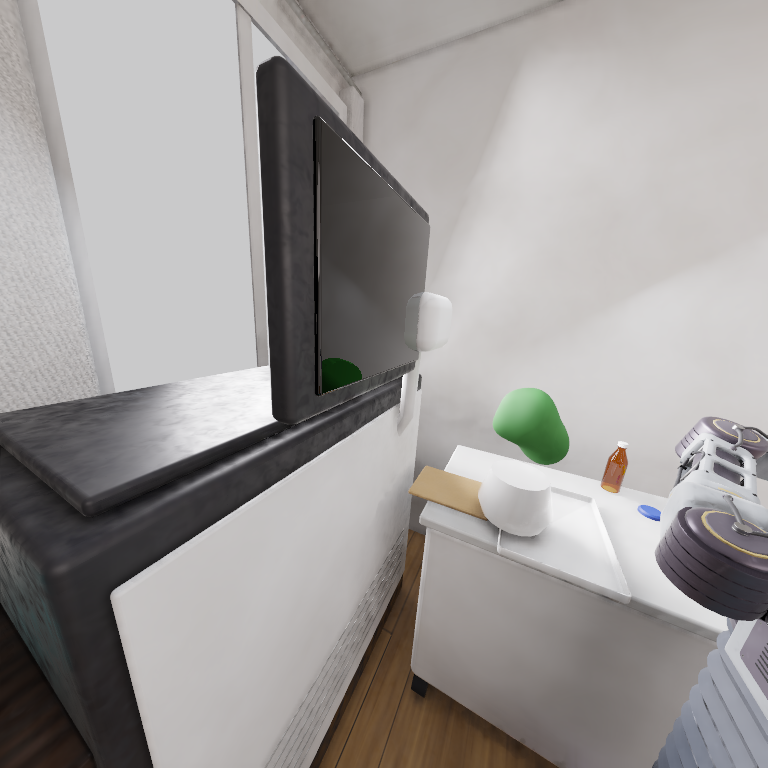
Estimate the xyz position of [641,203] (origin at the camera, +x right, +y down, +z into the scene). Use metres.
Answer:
(1.138, -0.798, 1.214)

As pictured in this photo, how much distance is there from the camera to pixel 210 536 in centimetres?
43.4

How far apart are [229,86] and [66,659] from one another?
1.62 meters

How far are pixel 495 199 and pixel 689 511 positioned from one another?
5.173ft

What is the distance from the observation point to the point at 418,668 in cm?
115.7

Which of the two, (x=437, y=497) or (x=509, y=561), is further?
(x=437, y=497)

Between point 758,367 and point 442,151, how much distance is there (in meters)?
1.78

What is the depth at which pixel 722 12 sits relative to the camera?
3.342 ft

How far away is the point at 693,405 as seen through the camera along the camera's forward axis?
1272mm

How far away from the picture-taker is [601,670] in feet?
2.68

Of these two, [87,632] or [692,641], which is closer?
[87,632]

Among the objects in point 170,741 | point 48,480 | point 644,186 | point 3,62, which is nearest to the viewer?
point 48,480

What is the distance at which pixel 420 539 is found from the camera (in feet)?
6.74

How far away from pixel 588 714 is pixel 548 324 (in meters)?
1.50

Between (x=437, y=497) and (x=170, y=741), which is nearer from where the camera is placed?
(x=170, y=741)

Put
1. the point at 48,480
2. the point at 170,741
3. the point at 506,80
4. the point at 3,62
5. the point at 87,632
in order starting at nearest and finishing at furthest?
the point at 87,632 < the point at 48,480 < the point at 170,741 < the point at 3,62 < the point at 506,80

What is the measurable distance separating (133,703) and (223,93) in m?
1.66

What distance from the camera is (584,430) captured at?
1486mm

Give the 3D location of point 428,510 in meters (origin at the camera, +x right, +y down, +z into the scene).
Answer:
(0.162, 0.460, 1.000)

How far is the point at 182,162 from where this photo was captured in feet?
3.08

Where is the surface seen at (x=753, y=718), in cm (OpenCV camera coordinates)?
(55.3, 50.0, 41.1)

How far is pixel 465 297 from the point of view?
1.62 meters

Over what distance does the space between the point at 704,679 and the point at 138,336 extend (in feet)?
5.31
